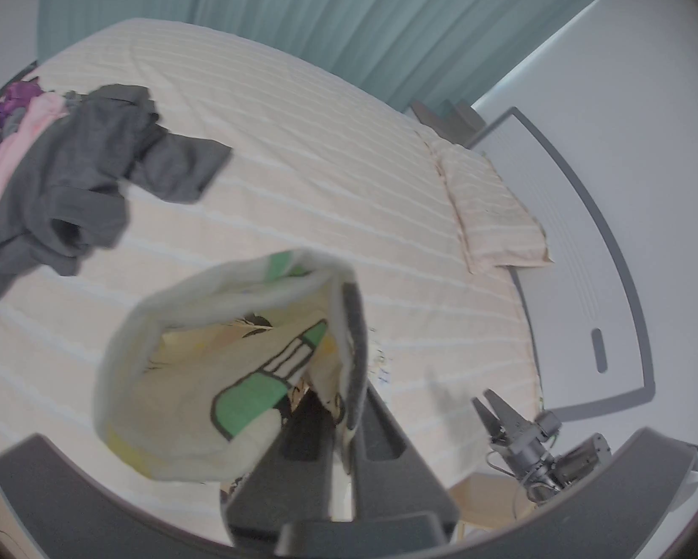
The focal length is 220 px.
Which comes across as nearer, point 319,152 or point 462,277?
point 319,152

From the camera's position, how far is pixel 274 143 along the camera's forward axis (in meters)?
0.40

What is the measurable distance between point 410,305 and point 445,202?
18.74 inches

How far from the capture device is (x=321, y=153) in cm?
46.6

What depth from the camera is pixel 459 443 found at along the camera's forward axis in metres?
0.38

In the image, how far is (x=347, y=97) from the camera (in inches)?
27.52

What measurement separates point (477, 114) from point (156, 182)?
64.59 inches

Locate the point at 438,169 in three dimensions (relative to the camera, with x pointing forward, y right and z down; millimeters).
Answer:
(791, 367, -439)

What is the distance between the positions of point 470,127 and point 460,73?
15.40 inches

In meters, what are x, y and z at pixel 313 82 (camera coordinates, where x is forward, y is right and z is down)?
(0.620, -0.127, -0.724)

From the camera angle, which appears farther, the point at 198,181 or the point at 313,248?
the point at 313,248

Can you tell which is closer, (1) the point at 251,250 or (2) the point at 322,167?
(1) the point at 251,250

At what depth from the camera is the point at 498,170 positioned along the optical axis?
0.92 m

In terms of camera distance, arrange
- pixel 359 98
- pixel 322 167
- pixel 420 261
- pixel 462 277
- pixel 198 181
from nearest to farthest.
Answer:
1. pixel 198 181
2. pixel 322 167
3. pixel 420 261
4. pixel 462 277
5. pixel 359 98

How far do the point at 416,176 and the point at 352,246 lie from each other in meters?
0.44

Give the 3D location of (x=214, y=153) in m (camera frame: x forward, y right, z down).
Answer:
(0.285, -0.219, -0.202)

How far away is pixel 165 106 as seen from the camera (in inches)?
11.00

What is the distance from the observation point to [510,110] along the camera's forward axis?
859mm

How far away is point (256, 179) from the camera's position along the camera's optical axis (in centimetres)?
34.6

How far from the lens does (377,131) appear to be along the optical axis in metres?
0.68

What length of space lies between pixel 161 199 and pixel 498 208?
38.74 inches

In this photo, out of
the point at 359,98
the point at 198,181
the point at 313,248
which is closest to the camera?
the point at 198,181

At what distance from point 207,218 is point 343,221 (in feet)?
0.80
